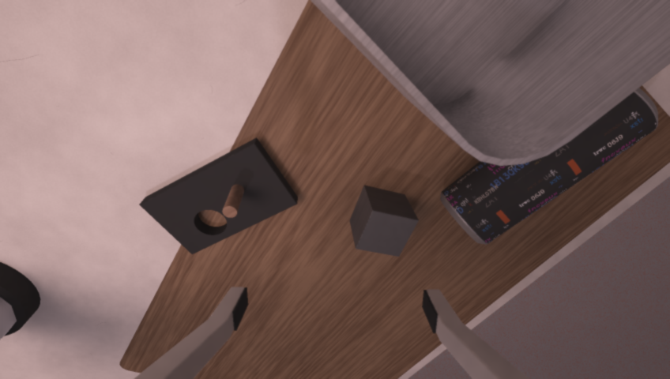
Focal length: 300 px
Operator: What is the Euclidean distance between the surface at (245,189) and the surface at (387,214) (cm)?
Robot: roughly 10.9 cm
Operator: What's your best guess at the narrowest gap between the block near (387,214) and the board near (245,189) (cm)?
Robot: roughly 5.0 cm
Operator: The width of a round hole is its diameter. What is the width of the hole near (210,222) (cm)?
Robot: roughly 2.5 cm
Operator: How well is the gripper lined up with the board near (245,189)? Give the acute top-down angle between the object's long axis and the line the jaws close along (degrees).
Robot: roughly 27 degrees
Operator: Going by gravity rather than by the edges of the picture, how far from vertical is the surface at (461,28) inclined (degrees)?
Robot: roughly 90 degrees
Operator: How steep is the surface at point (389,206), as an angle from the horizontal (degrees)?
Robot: roughly 90 degrees
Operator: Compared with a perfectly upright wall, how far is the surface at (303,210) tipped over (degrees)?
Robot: roughly 90 degrees
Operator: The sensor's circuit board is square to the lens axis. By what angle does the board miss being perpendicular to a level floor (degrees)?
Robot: roughly 59 degrees
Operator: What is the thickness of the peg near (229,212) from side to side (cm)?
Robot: roughly 1.0 cm
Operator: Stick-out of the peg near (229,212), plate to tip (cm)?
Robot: roughly 2.9 cm
